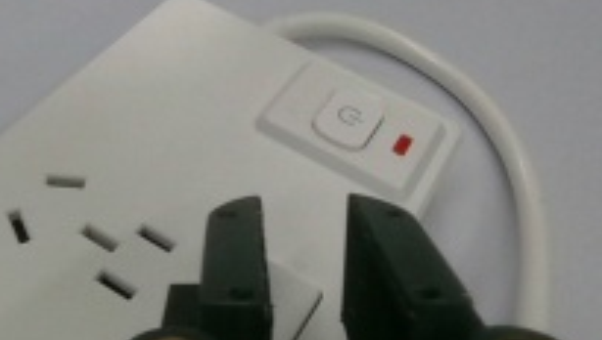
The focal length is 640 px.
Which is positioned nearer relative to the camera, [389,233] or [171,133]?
[389,233]

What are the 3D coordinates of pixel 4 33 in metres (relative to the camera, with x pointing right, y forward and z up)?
(-0.089, 0.185, 0.041)

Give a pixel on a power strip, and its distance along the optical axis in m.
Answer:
(57, 259), 0.115 m

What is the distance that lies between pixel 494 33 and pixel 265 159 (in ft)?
0.402

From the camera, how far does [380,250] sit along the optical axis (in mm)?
87

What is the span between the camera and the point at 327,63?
16.4 centimetres

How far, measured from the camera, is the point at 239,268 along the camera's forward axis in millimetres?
82

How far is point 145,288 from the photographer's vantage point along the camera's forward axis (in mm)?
115

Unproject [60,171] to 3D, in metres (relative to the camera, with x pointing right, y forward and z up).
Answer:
(-0.050, 0.128, 0.000)

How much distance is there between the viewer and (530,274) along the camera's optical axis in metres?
0.165

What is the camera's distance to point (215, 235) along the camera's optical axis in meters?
0.090

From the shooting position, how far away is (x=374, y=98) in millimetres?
156

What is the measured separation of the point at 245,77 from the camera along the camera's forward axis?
15.6cm

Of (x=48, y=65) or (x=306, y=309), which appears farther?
(x=48, y=65)

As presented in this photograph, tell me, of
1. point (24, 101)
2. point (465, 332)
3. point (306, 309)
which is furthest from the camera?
point (24, 101)

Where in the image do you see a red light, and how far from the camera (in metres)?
[406,142], 0.150 metres

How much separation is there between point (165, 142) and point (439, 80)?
0.322 ft

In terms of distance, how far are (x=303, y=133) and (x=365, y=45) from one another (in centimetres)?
7.3

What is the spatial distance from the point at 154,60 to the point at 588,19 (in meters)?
0.167
